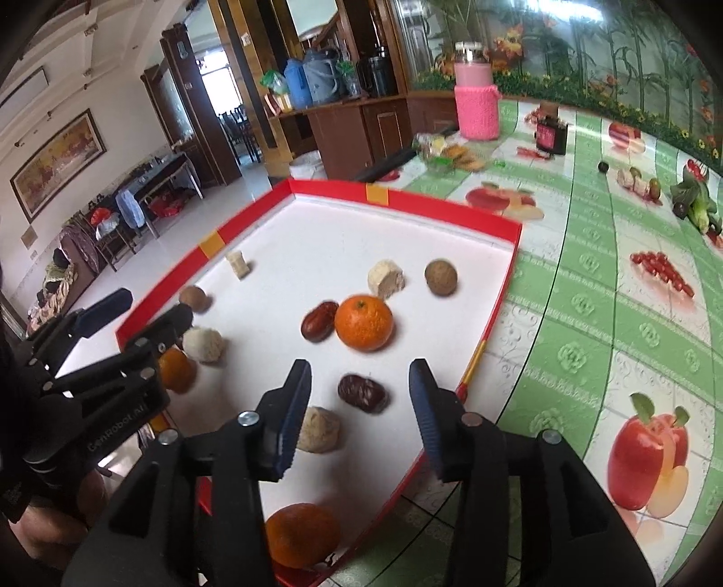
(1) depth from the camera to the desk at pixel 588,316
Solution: approx. 14.5 centimetres
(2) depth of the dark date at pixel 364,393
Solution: approx. 13.1 centimetres
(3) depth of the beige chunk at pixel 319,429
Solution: approx. 12.2 centimetres
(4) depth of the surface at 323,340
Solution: approx. 17.4 centimetres
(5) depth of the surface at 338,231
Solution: approx. 25.2 centimetres
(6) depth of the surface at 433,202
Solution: approx. 21.9 centimetres
